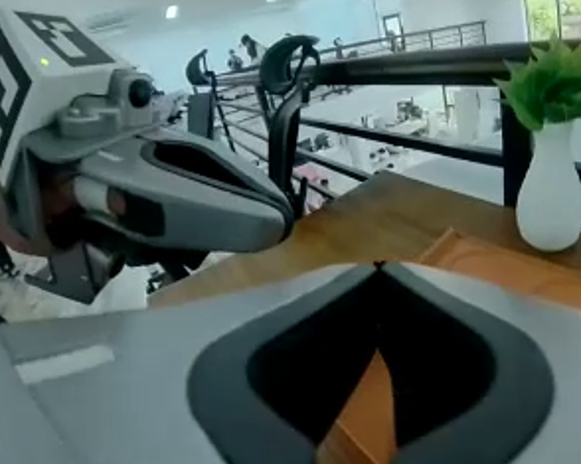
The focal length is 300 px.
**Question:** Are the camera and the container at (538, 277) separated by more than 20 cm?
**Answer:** Yes

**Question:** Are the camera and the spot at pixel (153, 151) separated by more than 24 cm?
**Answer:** No

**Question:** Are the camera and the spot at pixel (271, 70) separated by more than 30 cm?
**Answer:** Yes

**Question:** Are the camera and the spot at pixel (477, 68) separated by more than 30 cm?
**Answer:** Yes

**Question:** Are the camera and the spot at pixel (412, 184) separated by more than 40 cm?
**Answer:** Yes

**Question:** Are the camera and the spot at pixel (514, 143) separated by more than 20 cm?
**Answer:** Yes

